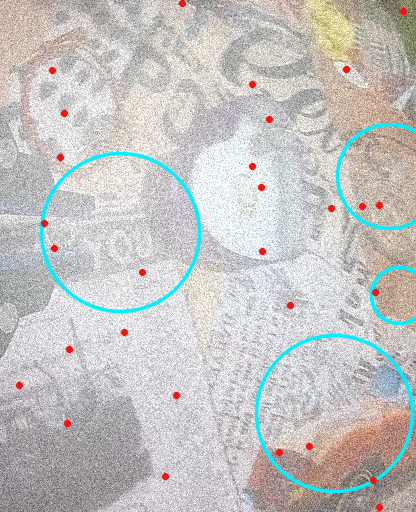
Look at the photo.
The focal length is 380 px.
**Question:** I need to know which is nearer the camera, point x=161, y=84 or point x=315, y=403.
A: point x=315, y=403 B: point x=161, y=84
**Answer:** B

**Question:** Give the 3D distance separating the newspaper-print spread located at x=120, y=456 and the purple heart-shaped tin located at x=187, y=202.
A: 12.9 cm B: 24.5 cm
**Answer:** A

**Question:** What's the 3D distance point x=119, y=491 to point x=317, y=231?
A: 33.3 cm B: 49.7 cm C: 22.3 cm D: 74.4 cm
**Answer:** C

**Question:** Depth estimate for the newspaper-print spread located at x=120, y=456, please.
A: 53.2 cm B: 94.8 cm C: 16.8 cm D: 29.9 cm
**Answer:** C

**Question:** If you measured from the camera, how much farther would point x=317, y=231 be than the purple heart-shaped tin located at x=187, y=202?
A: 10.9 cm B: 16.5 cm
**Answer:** A

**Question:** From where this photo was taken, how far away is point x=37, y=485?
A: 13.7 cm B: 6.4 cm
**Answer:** A

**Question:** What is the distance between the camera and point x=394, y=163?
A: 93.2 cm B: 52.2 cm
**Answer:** B

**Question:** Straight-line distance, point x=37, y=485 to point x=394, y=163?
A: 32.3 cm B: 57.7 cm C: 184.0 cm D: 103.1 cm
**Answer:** B

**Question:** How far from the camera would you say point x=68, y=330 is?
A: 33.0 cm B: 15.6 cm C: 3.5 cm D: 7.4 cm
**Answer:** B

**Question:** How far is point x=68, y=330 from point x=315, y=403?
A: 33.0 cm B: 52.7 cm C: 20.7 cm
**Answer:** C

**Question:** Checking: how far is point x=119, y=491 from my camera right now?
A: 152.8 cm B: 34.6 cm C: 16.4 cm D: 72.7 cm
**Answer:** C

